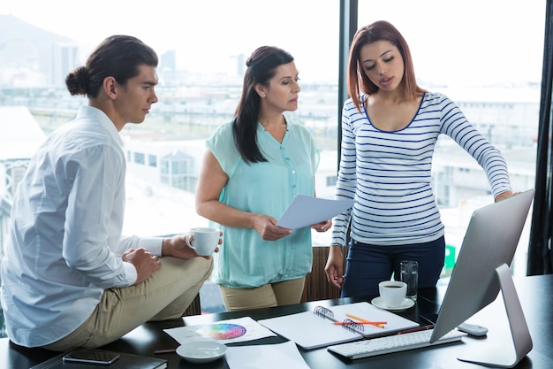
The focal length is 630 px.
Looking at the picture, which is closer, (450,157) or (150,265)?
(150,265)

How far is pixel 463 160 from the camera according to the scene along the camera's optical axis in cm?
364

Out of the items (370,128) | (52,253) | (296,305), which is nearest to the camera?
(52,253)

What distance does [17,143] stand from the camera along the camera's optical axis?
2.60 m

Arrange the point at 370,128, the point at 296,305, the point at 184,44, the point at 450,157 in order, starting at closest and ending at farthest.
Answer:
the point at 296,305 < the point at 370,128 < the point at 184,44 < the point at 450,157

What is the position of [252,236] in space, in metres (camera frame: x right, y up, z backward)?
(-0.09, -0.19, -2.32)

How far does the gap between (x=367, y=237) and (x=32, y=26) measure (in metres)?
1.60

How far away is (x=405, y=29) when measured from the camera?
3.36 m

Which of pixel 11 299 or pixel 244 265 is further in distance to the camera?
pixel 244 265

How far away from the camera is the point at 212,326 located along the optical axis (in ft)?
5.35

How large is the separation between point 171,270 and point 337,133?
1.72 m

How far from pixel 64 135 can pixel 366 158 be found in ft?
3.49

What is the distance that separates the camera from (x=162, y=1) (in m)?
2.78

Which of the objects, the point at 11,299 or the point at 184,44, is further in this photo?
the point at 184,44

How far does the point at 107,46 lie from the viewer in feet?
5.57

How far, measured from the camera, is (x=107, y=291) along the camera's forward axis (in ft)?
5.21

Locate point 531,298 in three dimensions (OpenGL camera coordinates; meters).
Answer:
(0.78, -0.35, -1.92)

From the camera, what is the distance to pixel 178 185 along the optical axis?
292 centimetres

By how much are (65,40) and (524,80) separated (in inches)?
104

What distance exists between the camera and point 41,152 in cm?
155

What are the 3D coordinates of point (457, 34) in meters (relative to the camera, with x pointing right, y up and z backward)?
(1.02, 0.84, -3.53)

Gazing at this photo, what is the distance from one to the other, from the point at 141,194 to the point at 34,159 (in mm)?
1294

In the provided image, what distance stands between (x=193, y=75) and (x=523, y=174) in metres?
2.18
